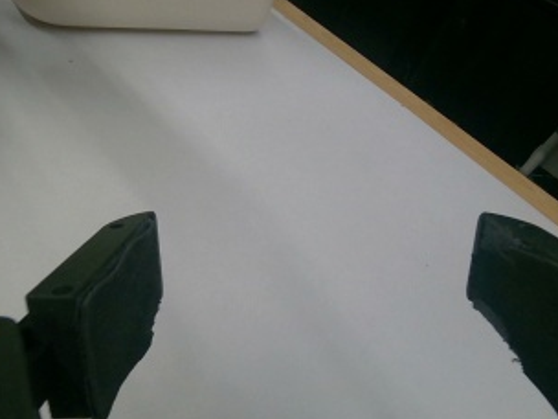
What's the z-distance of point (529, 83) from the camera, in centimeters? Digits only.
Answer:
142.3
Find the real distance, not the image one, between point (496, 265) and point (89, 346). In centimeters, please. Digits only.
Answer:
8.1
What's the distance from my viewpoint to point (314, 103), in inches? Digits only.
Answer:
14.7
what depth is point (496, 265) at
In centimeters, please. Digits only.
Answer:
8.6
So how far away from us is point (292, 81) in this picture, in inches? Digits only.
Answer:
15.4
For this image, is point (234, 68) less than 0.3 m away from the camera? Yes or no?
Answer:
No
